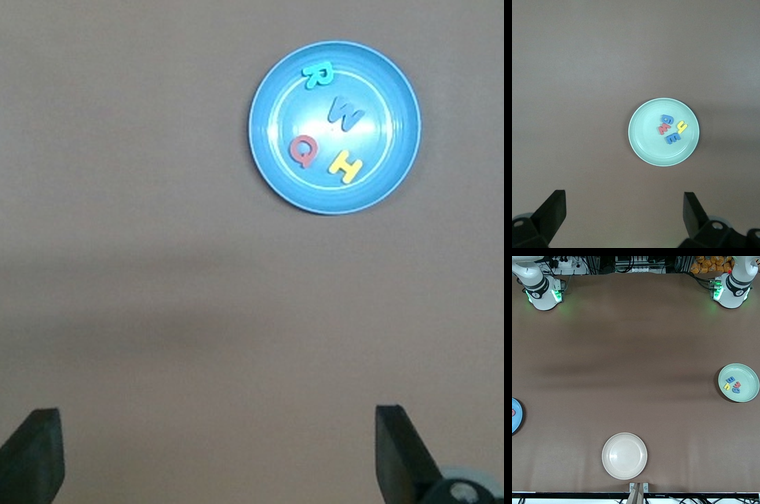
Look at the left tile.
Input: From where this photo was taken, how far away is the blue plate at (387, 156), in meters?
Output: 0.626 m
Input: Does the blue plate at (387, 156) surpass 0.5 m in width? Yes or no?
Output: no
